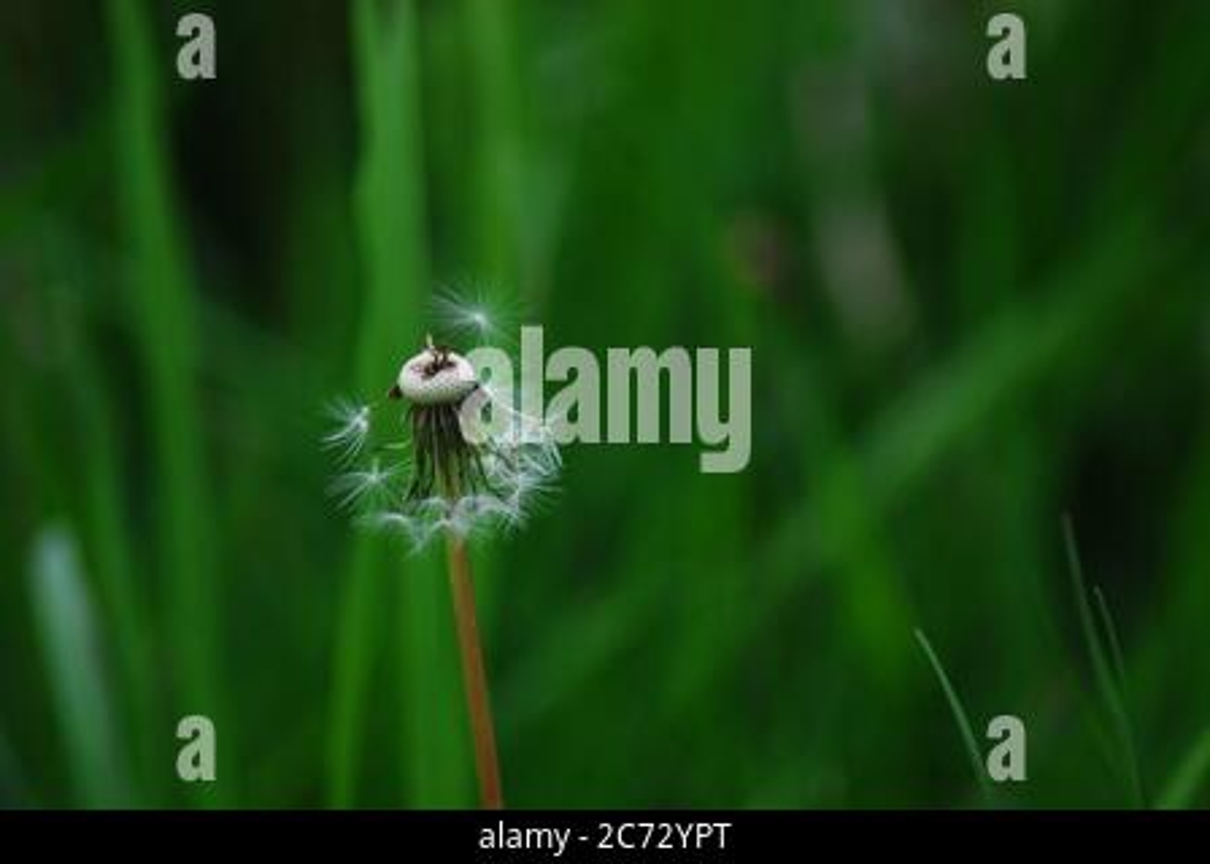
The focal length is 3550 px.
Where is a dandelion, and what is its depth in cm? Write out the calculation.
Location: (449, 495)
Edge pixels: (433, 344), (492, 803)
Span in pixels = √((492 - 433)² + (803 - 344)²) = 463 px
Actual span ≈ 5.2 cm
Depth = focal length · actual span / span in pixels = 3550 · 5.2 / 463 = 39.9 cm
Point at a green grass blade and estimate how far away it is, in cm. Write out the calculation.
Location: (1106, 668)
Edge pixels: (1065, 519), (1143, 805)
Span in pixels = √((1143 - 1065)² + (805 - 519)²) = 296 px
Actual span ≈ 3.4 cm
Depth = focal length · actual span / span in pixels = 3550 · 3.4 / 296 = 40.8 cm
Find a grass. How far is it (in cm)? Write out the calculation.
Location: (960, 719)
Edge pixels: (919, 630), (992, 803)
Span in pixels = √((992 - 919)² + (803 - 630)²) = 188 px
Actual span ≈ 2.2 cm
Depth = focal length · actual span / span in pixels = 3550 · 2.2 / 188 = 41.5 cm
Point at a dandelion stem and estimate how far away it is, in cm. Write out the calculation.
Location: (474, 676)
Edge pixels: (455, 535), (492, 808)
Span in pixels = √((492 - 455)² + (808 - 535)²) = 275 px
Actual span ≈ 3.1 cm
Depth = focal length · actual span / span in pixels = 3550 · 3.1 / 275 = 40.0 cm
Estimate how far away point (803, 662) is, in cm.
58.8
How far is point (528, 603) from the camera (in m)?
0.586
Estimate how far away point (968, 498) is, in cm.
61.3
